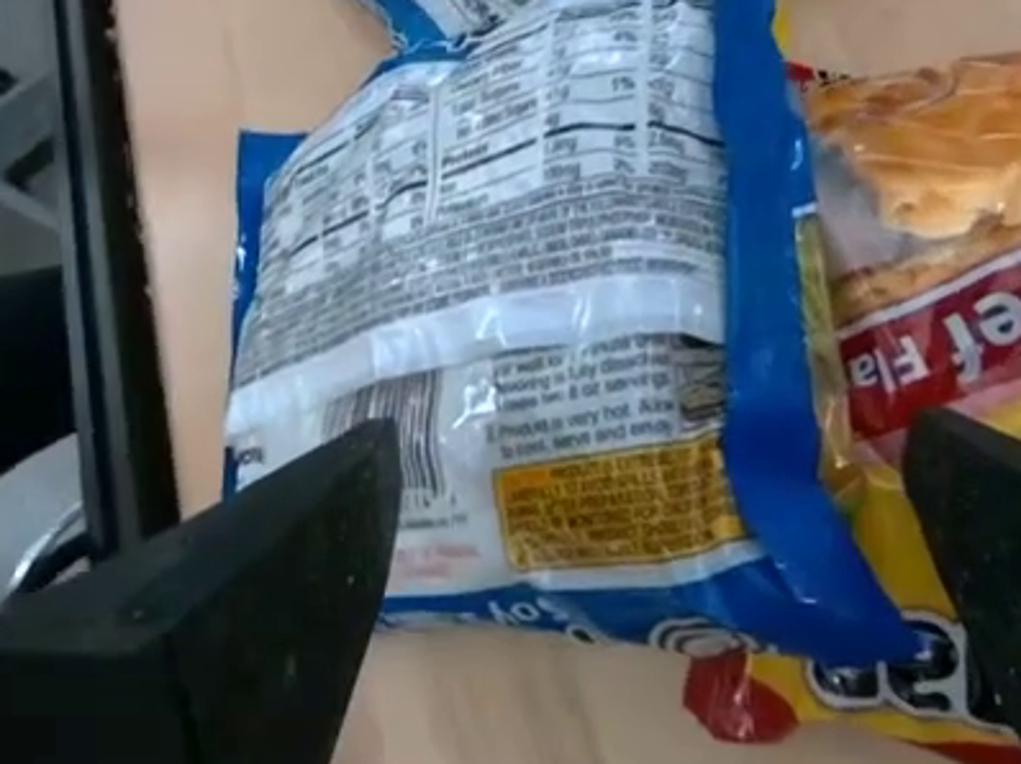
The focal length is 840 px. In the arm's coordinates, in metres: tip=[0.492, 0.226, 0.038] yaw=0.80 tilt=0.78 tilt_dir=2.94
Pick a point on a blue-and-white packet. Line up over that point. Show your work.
Blue-and-white packet: pixel (537, 342)
Where the gripper would land: (670, 459)
Offset right in the picture ~ -0.015 m
Offset up in the picture ~ 0.015 m
Picture right, in the arm's axes = (cos(yaw), sin(yaw)) = (cos(0.80), sin(0.80)) = (0.697, 0.717)
Picture up, in the arm's axes = (-sin(yaw), cos(yaw)) = (-0.717, 0.697)
Move = offset right * picture right + offset up * picture up = -0.015 * (0.697, 0.717) + 0.015 * (-0.717, 0.697) = (-0.021, 0.000) m
New position = tip + move = (0.492, 0.226) + (-0.021, 0.000) = (0.471, 0.226) m
Length of the move = sqrt((-0.021)**2 + 0.000**2) = 0.021 m
Lined up before the move (within 0.02 m)? 0.021 >= 0.02, so no
